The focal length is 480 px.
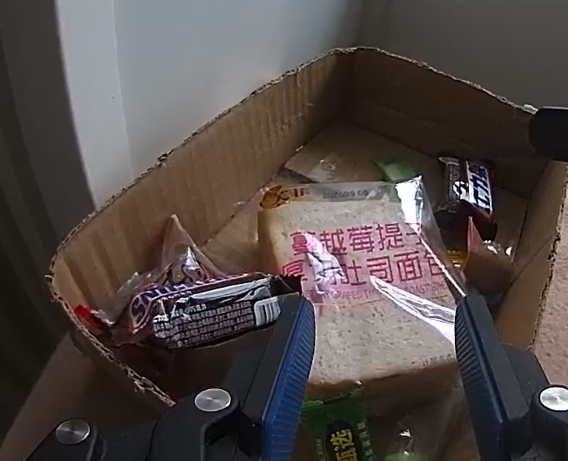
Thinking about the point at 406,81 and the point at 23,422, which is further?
the point at 406,81

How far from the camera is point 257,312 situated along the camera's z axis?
180mm

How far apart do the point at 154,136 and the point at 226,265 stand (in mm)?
86

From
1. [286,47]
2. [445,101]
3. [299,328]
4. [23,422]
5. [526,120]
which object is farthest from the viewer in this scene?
[286,47]

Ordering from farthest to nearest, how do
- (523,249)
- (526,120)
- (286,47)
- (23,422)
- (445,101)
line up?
(286,47)
(445,101)
(526,120)
(523,249)
(23,422)

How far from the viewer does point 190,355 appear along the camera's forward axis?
18.6 centimetres

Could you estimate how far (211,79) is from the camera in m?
0.31

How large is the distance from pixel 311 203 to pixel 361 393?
0.10 metres

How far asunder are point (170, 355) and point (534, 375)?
0.14 metres

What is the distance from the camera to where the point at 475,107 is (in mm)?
290

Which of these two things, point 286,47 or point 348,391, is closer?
point 348,391

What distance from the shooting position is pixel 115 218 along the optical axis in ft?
0.64

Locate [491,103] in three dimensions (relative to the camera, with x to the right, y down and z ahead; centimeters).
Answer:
(13.3, -8.2, 28.2)

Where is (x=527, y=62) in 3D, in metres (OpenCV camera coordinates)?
(0.391, -0.274, 0.677)

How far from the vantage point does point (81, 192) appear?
0.21 metres

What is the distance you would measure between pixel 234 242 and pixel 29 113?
0.415 feet

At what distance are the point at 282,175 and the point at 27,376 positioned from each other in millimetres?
298

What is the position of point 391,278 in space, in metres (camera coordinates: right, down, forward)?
(0.046, 0.021, 0.203)

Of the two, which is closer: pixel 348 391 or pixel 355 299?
pixel 348 391

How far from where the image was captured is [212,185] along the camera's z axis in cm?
24.9

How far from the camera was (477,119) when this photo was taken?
0.29m

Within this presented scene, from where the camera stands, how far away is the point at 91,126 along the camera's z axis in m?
0.20

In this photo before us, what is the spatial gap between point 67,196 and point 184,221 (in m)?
0.06
